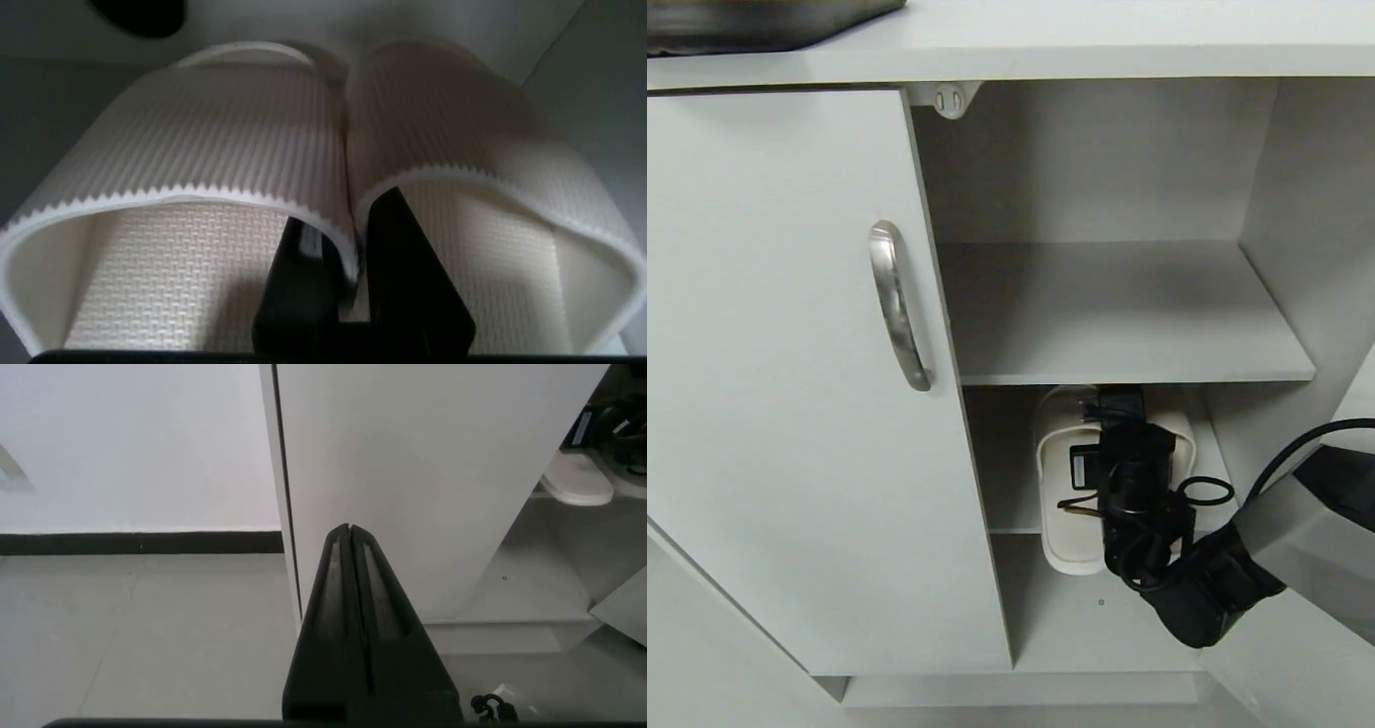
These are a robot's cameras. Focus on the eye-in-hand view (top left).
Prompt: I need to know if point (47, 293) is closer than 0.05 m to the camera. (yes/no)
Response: no

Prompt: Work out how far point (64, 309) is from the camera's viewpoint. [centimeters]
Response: 10.4 cm

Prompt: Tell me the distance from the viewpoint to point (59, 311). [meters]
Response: 0.103 m

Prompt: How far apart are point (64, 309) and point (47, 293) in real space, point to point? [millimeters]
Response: 7 mm

